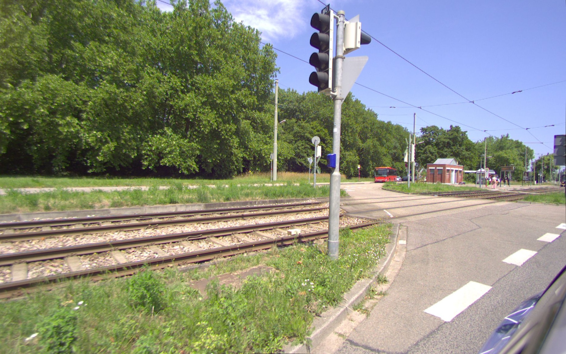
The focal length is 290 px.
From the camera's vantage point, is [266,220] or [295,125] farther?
[295,125]

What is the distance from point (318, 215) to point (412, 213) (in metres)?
3.38

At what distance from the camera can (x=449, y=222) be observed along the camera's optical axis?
8448 millimetres

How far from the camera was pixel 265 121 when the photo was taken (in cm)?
4179

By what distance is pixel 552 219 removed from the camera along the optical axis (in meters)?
10.3

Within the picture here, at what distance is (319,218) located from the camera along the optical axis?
910cm

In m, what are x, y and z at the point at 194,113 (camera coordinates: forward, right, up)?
(30.86, -8.91, 6.14)

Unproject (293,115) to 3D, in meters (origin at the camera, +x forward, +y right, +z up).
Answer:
(70.63, 3.34, 13.51)

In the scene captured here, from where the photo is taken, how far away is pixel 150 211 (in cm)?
942

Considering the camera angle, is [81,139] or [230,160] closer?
[81,139]

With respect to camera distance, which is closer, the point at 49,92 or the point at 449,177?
the point at 49,92

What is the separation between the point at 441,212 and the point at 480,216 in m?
1.17

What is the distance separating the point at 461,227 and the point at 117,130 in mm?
26800

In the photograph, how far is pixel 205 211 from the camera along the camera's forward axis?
9833mm

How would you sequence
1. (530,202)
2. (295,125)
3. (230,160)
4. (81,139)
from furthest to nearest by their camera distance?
1. (295,125)
2. (230,160)
3. (81,139)
4. (530,202)

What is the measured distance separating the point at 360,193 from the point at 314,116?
172ft

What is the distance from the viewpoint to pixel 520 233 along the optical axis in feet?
24.4

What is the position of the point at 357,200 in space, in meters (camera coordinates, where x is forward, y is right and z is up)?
(14.39, 3.82, -1.29)

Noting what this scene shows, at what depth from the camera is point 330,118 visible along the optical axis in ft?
211

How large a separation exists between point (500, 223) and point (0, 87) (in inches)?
1228

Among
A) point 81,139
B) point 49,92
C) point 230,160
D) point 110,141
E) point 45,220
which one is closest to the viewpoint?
point 45,220

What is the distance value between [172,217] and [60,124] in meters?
19.5

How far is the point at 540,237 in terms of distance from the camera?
7177 mm
